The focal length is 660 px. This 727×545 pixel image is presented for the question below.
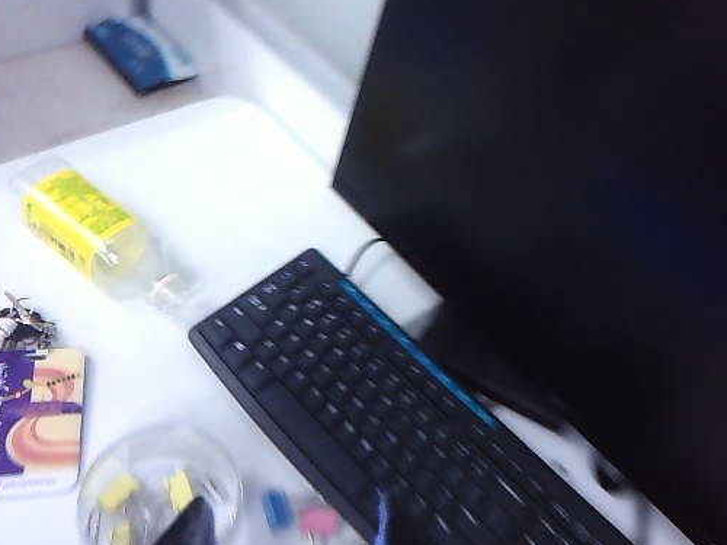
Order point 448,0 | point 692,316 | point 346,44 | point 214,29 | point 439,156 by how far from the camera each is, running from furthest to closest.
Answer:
1. point 214,29
2. point 346,44
3. point 439,156
4. point 448,0
5. point 692,316

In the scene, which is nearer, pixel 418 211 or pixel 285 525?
pixel 285 525

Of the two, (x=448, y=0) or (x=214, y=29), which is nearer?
(x=448, y=0)

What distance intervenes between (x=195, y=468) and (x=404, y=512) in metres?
0.158

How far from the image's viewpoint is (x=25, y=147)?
724mm

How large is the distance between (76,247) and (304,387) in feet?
0.719

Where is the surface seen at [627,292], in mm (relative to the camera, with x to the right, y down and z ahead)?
(165, 13, 416)

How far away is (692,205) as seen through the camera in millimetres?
361

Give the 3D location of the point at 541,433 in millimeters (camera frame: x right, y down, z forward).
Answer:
(155, 140, 581)

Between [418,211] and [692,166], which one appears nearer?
[692,166]

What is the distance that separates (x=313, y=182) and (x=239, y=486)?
344mm

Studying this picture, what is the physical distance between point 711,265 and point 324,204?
41.7 centimetres

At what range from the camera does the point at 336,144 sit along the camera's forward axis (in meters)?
0.714

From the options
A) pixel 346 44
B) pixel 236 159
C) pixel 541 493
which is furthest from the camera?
pixel 236 159

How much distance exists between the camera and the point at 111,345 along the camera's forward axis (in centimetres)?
54.3

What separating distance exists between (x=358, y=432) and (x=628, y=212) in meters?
0.261

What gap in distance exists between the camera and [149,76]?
2.687 ft

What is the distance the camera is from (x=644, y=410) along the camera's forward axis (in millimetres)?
449

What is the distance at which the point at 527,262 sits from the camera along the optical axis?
46.6 centimetres

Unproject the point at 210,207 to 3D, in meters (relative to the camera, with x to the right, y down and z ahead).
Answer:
(-0.154, -0.066, 0.663)

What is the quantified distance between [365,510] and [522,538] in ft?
0.387

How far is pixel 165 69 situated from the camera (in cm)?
83.3

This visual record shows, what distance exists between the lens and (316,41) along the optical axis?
2.295 ft
